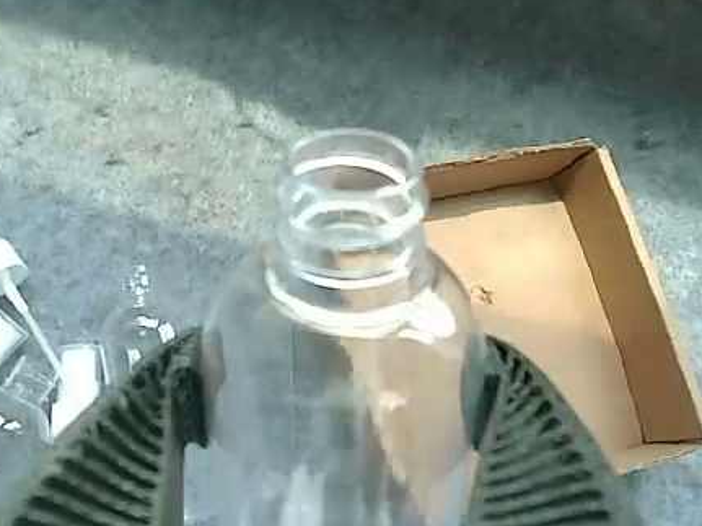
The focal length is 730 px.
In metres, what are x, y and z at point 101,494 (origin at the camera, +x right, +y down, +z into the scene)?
(-0.030, 0.028, 0.089)

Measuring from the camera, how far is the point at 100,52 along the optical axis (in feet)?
1.23

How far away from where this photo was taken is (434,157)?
40.4cm

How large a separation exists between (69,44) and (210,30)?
74 mm

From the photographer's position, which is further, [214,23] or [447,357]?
[214,23]

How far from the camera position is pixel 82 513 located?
0.09m

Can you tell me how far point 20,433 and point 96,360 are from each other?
43 mm

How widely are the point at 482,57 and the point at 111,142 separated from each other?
8.54 inches

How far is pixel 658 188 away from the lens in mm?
432

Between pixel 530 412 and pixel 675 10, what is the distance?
0.45 meters

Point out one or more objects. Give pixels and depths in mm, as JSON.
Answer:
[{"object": "cardboard box", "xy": [559, 254], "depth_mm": 402}]

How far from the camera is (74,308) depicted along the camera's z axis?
0.34 m

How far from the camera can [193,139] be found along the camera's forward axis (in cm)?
37.4

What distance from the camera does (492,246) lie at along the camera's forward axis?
15.56 inches

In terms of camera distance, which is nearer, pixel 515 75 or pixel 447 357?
pixel 447 357

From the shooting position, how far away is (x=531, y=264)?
397mm

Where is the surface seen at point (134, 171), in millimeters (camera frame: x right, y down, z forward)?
(-108, -46, 363)

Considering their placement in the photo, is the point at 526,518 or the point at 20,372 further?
the point at 20,372
